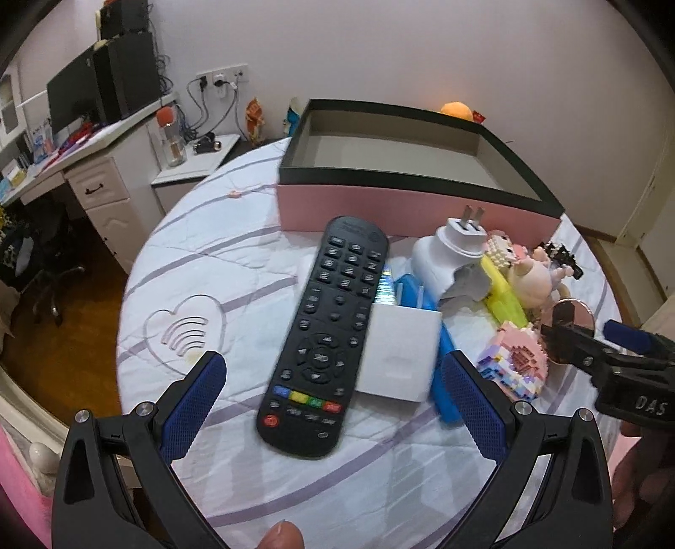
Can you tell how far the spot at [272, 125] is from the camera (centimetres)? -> 102.9 centimetres.
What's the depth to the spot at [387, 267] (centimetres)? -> 19.5 centimetres.
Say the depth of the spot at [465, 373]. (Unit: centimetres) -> 8.6 centimetres.
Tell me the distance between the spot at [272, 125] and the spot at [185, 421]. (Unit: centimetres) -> 123.9 centimetres.
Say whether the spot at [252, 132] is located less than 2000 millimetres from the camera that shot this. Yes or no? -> Yes.
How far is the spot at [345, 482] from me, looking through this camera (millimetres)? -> 104 millimetres.
